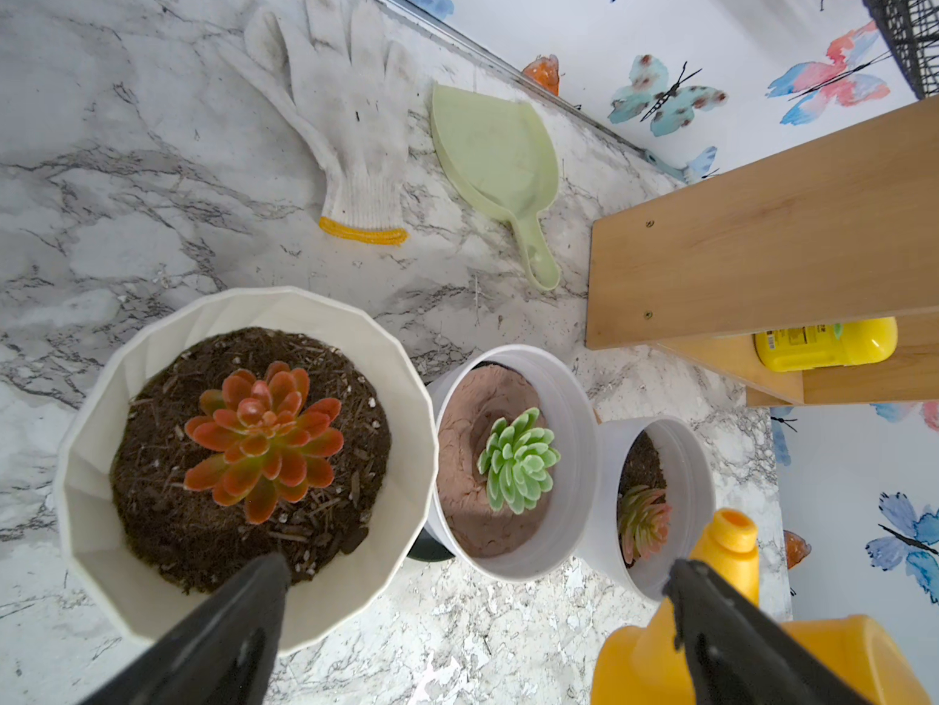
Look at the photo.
To line the hand up with the scoop at (494, 160), how far left or right, and how far up or down?
=> Jog 1.8 cm to the right and 6.0 cm up.
Hey, is the glove at (342, 121) within 20 cm of your fingertips right now? (Y/N)
=> N
In the approach direction, what's the distance between the fingertips and the scoop at (494, 160)?
=> Roughly 39.2 cm.
Determine whether the red succulent at (260, 436) is within 30 cm of the end-effector fingertips. (Y/N)
=> Y
